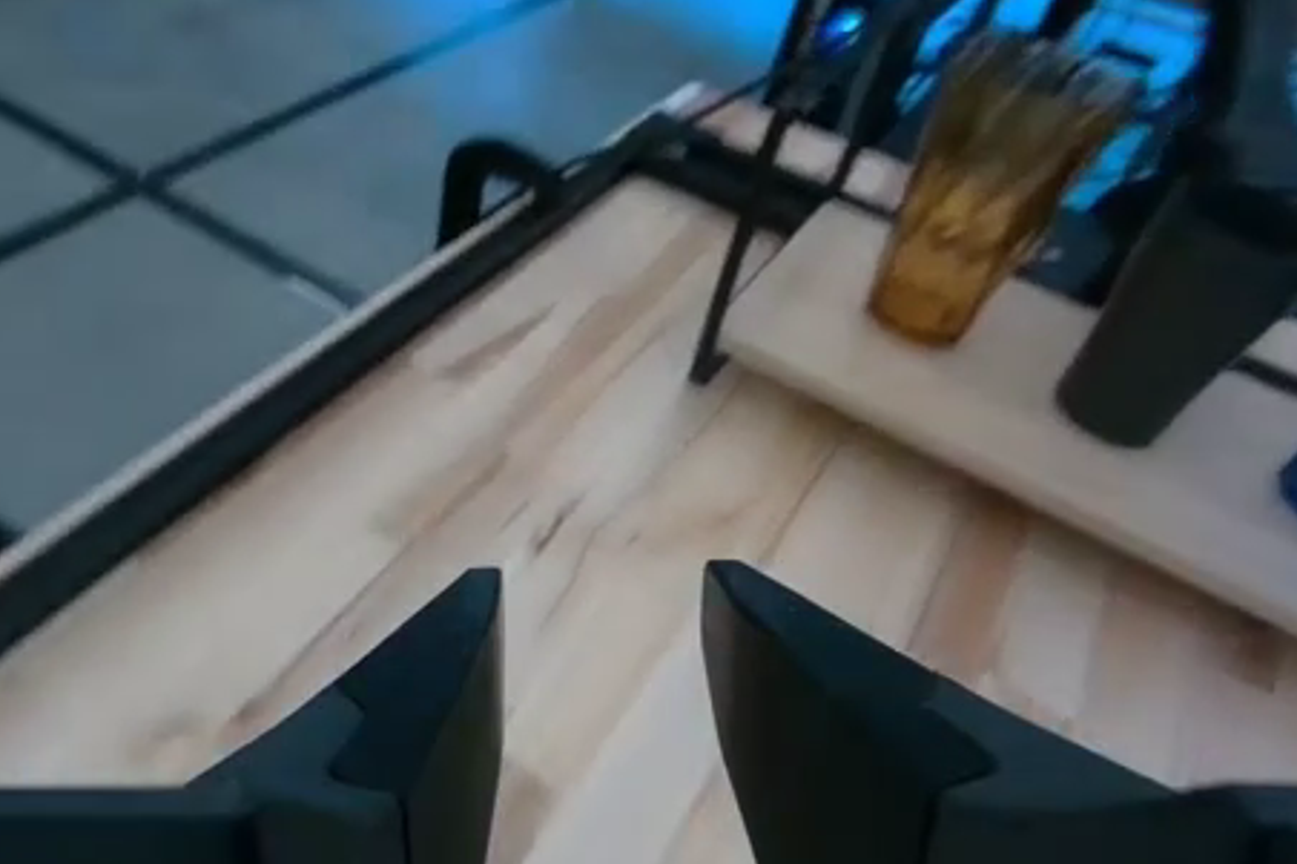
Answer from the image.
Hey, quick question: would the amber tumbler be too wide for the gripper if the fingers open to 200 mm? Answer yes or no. No
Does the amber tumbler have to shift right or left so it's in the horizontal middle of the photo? Left
